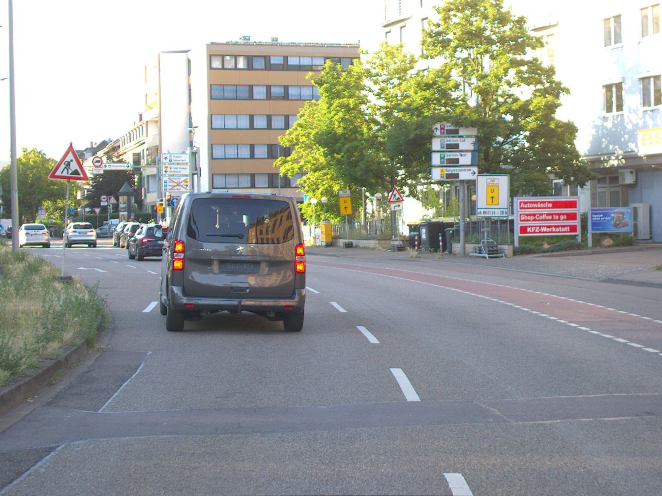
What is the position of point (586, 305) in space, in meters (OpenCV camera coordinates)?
(4.33, 0.97, 23.97)

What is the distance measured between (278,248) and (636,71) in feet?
137

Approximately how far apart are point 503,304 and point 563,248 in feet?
89.6

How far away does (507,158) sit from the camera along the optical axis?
56469 mm

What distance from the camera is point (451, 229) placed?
5318cm

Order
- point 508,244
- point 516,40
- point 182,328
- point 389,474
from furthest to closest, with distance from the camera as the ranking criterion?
1. point 516,40
2. point 508,244
3. point 182,328
4. point 389,474

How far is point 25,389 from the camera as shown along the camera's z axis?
1168 cm

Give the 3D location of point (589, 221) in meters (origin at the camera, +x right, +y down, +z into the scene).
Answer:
(9.70, -0.98, 52.99)

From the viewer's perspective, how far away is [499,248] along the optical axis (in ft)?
171

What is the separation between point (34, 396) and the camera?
39.5 feet

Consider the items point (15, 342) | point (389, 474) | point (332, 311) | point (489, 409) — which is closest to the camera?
point (389, 474)

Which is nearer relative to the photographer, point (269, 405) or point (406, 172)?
point (269, 405)

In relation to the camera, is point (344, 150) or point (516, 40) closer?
point (516, 40)

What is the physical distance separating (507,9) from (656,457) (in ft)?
158

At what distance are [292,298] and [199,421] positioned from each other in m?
7.77

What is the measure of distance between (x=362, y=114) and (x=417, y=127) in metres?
12.7

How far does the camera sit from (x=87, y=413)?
427 inches

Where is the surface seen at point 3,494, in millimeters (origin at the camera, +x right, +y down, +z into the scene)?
(-1814, 1356, 7883)

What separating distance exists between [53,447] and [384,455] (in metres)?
2.22

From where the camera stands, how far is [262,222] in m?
18.3

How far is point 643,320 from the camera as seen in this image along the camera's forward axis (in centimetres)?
2099

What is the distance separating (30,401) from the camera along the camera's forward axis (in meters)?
11.5
